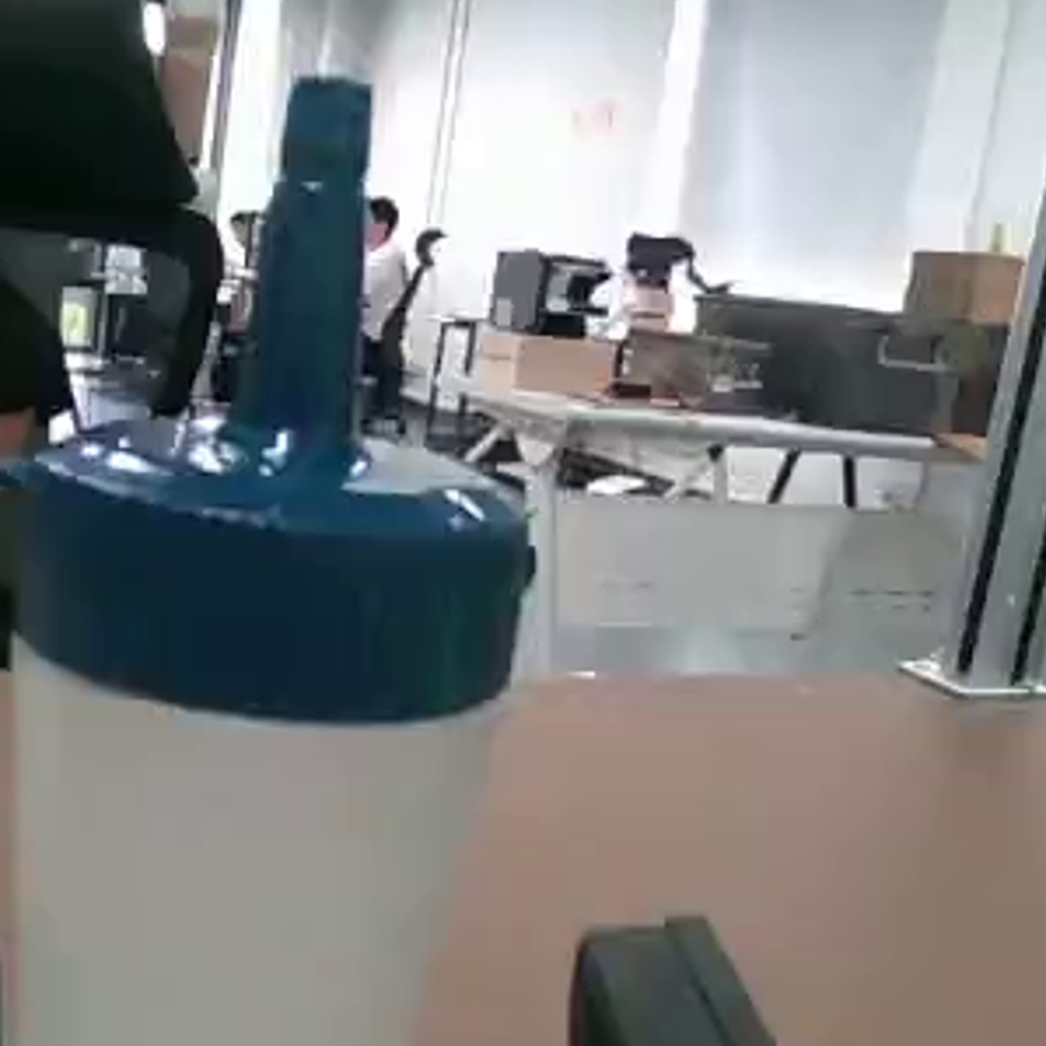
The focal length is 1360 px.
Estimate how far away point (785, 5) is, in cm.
517.9
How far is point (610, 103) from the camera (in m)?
5.821
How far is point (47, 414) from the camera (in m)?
0.838
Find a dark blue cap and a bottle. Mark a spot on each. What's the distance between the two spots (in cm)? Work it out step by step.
Dark blue cap: at (274, 557), depth ≈ 12.0 cm
Bottle: at (229, 1030), depth ≈ 13.0 cm
Offset across the image ≈ 4.6 cm
Depth offset = 13.0 - 12.0 = 1.0 cm
Distance = sqrt(offset across the image^2 + depth offset^2) = sqrt(4.6^2 + 1.0^2) = 4.7 cm
